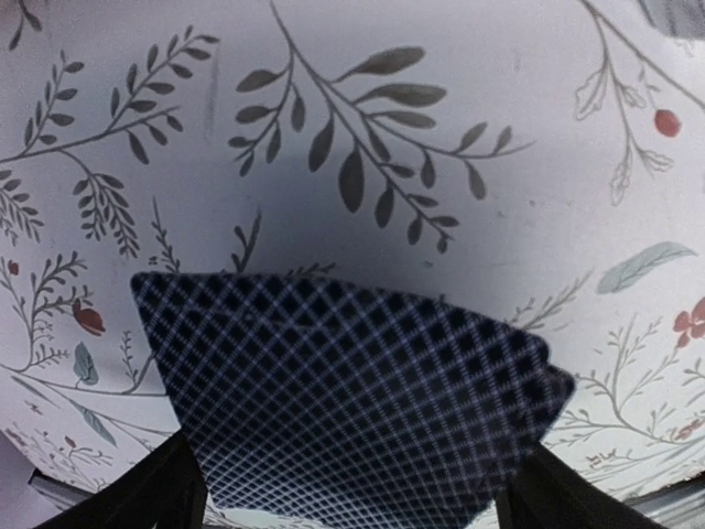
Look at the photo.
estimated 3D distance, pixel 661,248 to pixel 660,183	1.7 cm.
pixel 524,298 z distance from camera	7.7 cm.
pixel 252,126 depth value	6.3 cm.
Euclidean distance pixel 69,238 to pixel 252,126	5.9 cm.
